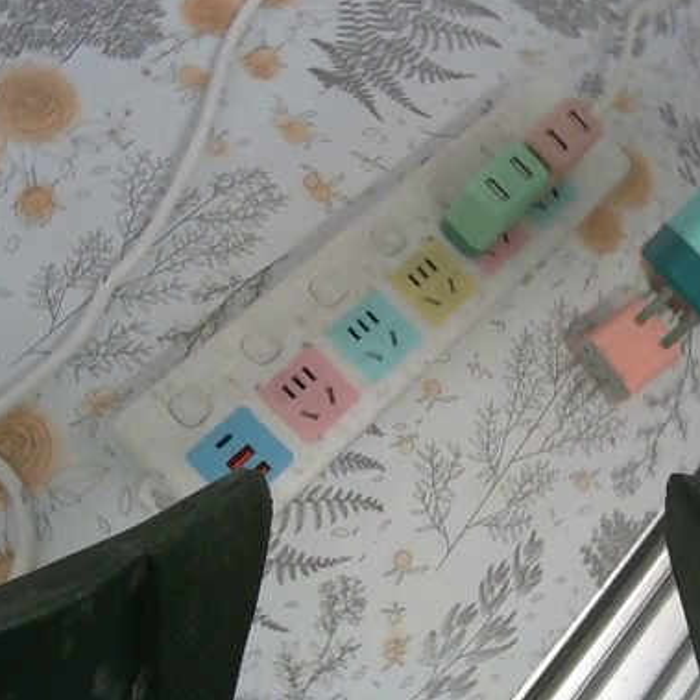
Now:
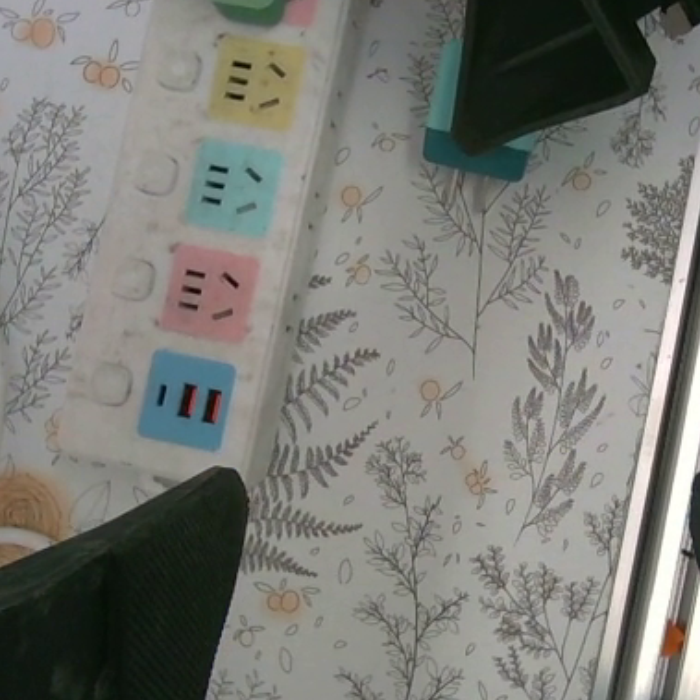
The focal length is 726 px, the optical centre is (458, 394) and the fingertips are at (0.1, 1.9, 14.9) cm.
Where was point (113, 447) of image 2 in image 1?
[159, 455]
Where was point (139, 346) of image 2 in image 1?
[232, 394]
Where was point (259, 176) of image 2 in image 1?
[397, 341]
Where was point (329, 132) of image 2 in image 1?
[454, 342]
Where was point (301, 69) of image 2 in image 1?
[468, 297]
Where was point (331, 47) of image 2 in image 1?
[494, 296]
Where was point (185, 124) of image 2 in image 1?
[370, 273]
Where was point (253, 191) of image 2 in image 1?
[387, 348]
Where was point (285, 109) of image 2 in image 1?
[441, 313]
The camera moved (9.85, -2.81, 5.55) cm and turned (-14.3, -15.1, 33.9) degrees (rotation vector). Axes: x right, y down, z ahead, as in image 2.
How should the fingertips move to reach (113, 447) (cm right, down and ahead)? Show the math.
Same point in image 1: (159, 455)
Lens distortion: small
Without the rotation = (159, 455) rotated by (14.3, 15.1, -33.9) degrees = (385, 377)
Disparity in x = 385 − 113 = 272 px
Pixels from centre = 385 − 458 = -73 px
Depth = (focal length × move right − pixels from centre × move ahead) ÷ disparity = (726 × 9.85 − (-73) × 5.55) ÷ 272 = (7151.1 − (-405.15)) ÷ 272 = 7556.25 ÷ 272 = 27.8 cm
Right of the camera = (x − centre x) × depth ÷ focal length = (113 − 458) × 27.8 ÷ 726 = -13.2 cm
Down from the camera = (y − centre y) × depth ÷ focal length = (447 − 394) × 27.8 ÷ 726 = 2.0 cm
From the fingertips = (right, down, depth) − fingertips = (-13.2, 2.0, 27.8) − (0.1, 1.9, 14.9) = (-13.3, 0.1, 12.9) cm
Between the fingers? no
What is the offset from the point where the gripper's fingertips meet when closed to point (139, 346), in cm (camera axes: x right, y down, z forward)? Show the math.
Same point in image 1: (232, 394)
Lens distortion: small
Without the rotation = (232, 394) rotated by (14.3, 15.1, -33.9) degrees = (404, 292)
Disparity in x = 404 − 139 = 265 px
Pixels from centre = 404 − 458 = -54 px
Depth = (focal length × move right − pixels from centre × move ahead) ÷ disparity = (726 × 9.85 − (-54) × 5.55) ÷ 265 = (7151.1 − (-299.7)) ÷ 265 = 7450.8 ÷ 265 = 28.1 cm
Right of the camera = (x − centre x) × depth ÷ focal length = (139 − 458) × 28.1 ÷ 726 = -12.3 cm
Down from the camera = (y − centre y) × depth ÷ focal length = (346 − 394) × 28.1 ÷ 726 = -1.9 cm
From the fingertips = (right, down, depth) − fingertips = (-12.3, -1.9, 28.1) − (0.1, 1.9, 14.9) = (-12.4, -3.8, 13.2) cm
Between the fingers? no
